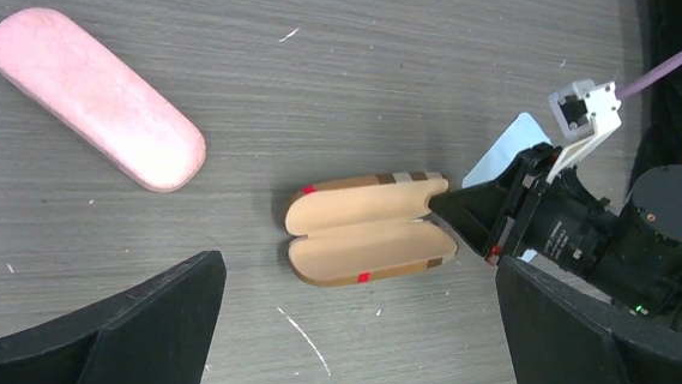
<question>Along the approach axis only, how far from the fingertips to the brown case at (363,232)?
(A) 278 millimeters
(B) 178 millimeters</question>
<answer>B</answer>
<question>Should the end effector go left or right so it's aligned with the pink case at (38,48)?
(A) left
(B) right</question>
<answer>A</answer>
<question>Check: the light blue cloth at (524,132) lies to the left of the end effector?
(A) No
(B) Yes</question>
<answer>A</answer>
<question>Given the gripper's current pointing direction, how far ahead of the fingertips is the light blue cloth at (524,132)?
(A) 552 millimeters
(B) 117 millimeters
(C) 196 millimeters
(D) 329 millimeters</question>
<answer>D</answer>
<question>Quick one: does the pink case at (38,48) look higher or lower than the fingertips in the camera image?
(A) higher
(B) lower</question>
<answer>A</answer>
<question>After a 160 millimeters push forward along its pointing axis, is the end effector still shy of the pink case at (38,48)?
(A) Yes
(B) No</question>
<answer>A</answer>
